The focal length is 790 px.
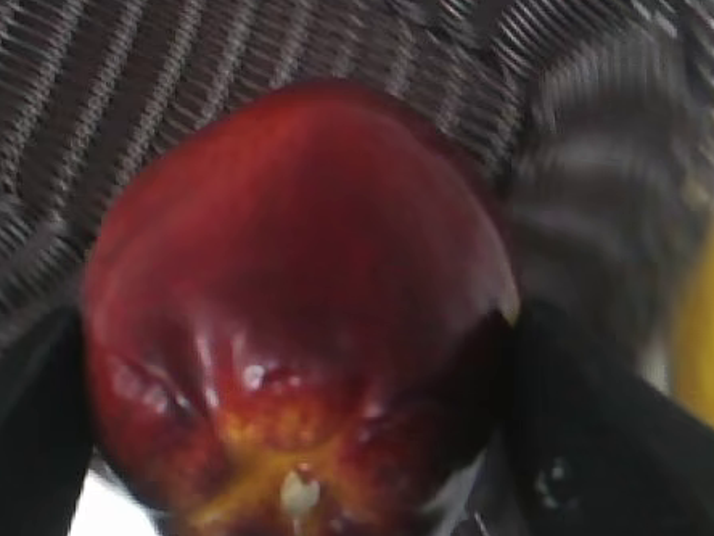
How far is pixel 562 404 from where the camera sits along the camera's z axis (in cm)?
10.4

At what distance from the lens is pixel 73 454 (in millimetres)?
110

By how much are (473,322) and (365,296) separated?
18mm

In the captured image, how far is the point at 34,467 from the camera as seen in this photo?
9.5 cm

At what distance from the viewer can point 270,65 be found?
28.9cm

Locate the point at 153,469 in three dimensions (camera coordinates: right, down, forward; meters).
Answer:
(-0.025, 0.025, 0.098)

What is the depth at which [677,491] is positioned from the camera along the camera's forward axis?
0.078m

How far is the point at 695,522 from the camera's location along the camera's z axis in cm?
7.5

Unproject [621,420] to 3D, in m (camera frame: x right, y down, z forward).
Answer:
(0.029, 0.017, 0.091)

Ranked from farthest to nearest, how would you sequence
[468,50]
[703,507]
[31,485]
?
[468,50] > [31,485] > [703,507]

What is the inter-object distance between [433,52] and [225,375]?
0.214 metres

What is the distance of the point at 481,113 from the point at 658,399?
201mm

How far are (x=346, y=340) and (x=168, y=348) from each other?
0.022 m

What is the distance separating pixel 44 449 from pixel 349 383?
0.039 m

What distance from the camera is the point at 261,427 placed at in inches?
3.63

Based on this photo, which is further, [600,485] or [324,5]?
[324,5]

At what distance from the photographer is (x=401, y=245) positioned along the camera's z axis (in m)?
0.103

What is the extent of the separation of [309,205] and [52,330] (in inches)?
1.55

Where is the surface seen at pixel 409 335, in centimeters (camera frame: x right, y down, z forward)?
(0.6, 0.8, 9.9)

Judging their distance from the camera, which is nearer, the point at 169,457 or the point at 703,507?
the point at 703,507

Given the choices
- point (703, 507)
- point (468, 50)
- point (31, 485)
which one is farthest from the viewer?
point (468, 50)

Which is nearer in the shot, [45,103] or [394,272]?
[394,272]

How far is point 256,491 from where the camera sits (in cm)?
9.7
